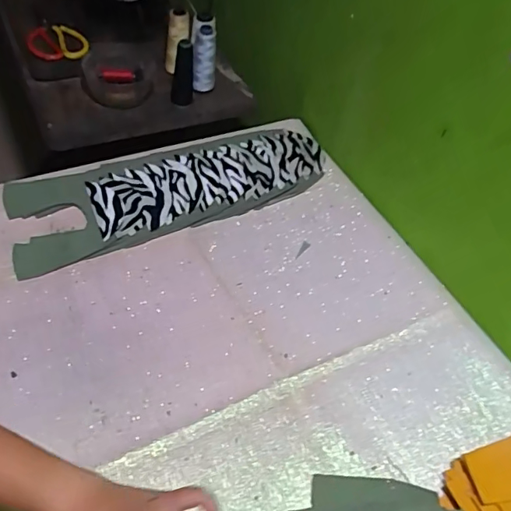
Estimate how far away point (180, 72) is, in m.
0.831
